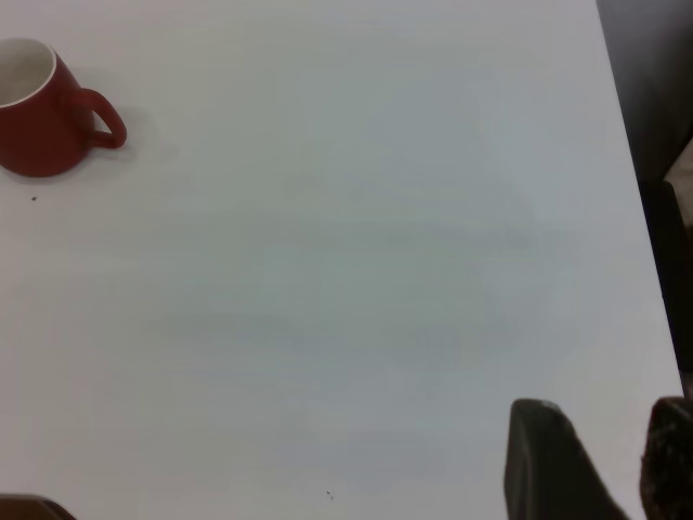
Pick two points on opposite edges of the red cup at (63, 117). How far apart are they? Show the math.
Physical span ≈ 9.6 cm
Endpoints: (63, 62), (63, 172)
Apparent span = 172 - 62 = 110 px
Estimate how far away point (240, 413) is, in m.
0.476
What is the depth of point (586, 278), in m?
0.522
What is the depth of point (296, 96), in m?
0.623
